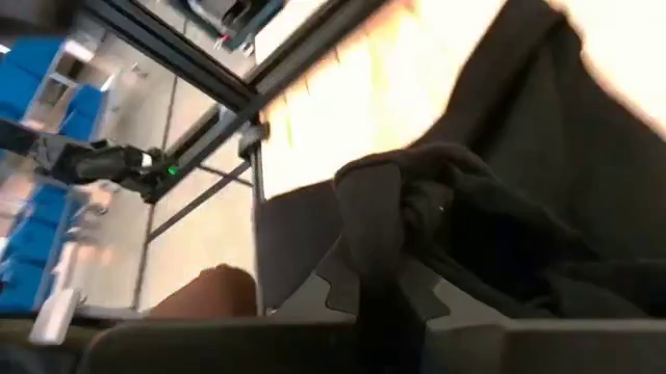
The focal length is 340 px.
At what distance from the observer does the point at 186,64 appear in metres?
0.401

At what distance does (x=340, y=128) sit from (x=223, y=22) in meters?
2.389

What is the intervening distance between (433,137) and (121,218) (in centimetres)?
325.8

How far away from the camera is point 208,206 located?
198.3 cm

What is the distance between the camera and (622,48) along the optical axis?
0.209 metres

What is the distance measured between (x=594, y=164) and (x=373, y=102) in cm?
19.5

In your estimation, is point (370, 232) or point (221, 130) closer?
point (370, 232)

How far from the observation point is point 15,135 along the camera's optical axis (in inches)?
18.08

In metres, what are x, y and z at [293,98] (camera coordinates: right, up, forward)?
(-0.052, 0.118, 0.432)

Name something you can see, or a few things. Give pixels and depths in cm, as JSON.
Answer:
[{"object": "black garment", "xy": [390, 224], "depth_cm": 9.2}]

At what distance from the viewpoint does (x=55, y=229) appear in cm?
290.3

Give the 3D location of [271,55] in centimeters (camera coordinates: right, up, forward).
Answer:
(-8.9, 19.0, 47.4)

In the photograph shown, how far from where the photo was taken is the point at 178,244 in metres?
2.033

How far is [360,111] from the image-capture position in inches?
13.46

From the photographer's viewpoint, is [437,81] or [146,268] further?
[146,268]

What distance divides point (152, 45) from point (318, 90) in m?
0.193

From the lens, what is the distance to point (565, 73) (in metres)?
0.221
